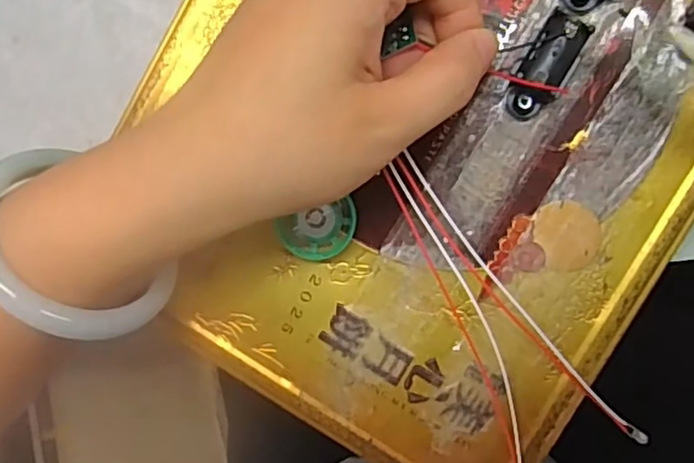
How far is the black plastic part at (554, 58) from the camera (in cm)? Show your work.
Endpoints: (575, 17), (515, 119)
True size: about 3.9 cm
Size in the image = sqrt((575 - 515)^2 + (119 - 17)^2) = 118 px
Focal length: about 630 px
Depth = focal length * true size / size in the image = 630 * 3.9 / 118 = 20.8 cm
